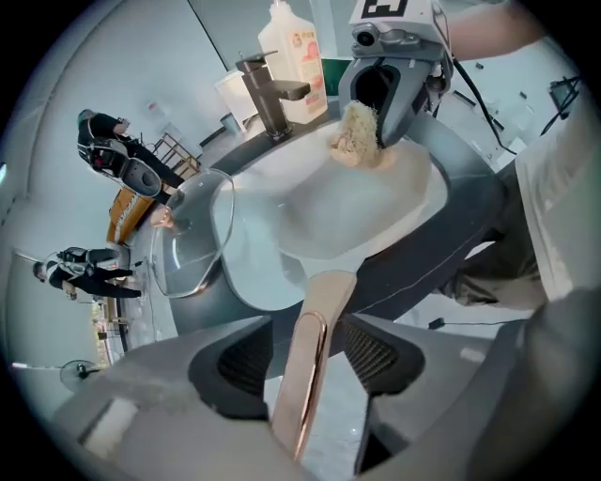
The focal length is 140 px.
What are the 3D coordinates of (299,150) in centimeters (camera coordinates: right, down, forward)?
(-0.9, -19.4, 26.6)

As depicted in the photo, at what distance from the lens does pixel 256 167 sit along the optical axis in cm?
27.0

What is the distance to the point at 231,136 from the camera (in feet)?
5.66

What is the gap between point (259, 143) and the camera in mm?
293

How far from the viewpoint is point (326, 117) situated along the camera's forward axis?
0.28 m

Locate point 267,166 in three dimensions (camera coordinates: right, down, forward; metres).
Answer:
(-0.076, -0.160, 0.270)

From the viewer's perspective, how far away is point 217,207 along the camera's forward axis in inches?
10.07

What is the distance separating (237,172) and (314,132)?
0.623 feet

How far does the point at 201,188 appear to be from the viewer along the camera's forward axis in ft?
0.92

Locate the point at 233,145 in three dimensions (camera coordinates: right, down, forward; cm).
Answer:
(-98.3, -137.3, 163.0)

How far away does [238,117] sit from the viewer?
1.45 meters

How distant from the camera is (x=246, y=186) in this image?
0.27 metres

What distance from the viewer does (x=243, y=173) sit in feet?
0.89
